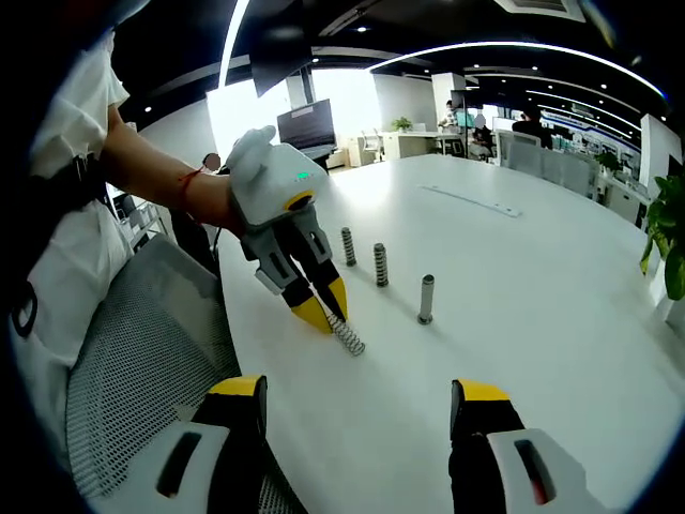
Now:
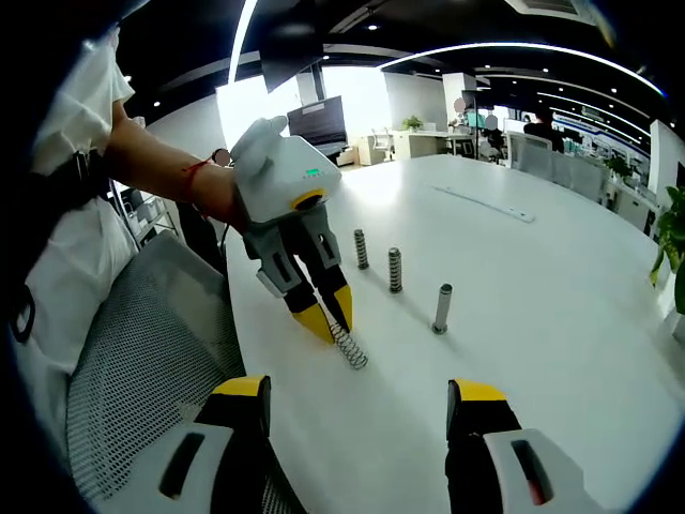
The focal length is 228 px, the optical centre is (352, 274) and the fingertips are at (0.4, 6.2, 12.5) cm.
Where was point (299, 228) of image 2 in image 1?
[291, 228]
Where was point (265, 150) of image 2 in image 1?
[259, 158]
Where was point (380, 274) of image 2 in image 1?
[367, 270]
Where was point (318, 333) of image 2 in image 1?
[316, 324]
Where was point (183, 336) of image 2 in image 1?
[179, 336]
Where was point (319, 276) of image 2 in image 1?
[313, 271]
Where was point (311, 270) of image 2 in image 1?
[305, 266]
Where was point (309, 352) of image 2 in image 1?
[307, 344]
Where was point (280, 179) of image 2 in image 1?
[274, 183]
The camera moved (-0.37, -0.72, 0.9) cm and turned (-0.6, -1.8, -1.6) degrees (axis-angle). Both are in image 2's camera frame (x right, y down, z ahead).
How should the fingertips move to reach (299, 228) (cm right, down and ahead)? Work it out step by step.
In image 1: (291, 228)
Lens distortion: small
Without the rotation = (291, 228) rotated by (0.6, 1.8, 1.6) degrees = (300, 224)
Shift in y = 224 - 228 = -4 px, too small to triangulate
Depth by eye ≈ 20.9 cm
Right of the camera ≈ -5.1 cm
Down from the camera ≈ -4.3 cm
Offset = (right, down, depth) - fingertips = (-5.1, -4.3, 20.9) - (0.4, 6.2, 12.5) = (-5.5, -10.5, 8.4) cm
Would the fingertips close on that exact spot? no
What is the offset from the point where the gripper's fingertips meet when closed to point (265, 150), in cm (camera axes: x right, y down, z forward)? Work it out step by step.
In image 1: (259, 158)
Lens distortion: too large to triangulate
Depth by eye ≈ 12.5 cm
Right of the camera ≈ -5.7 cm
Down from the camera ≈ -8.1 cm
Offset = (right, down, depth) - fingertips = (-5.7, -8.1, 12.5) - (0.4, 6.2, 12.5) = (-6.1, -14.3, 0.0) cm
Would the fingertips close on that exact spot? no
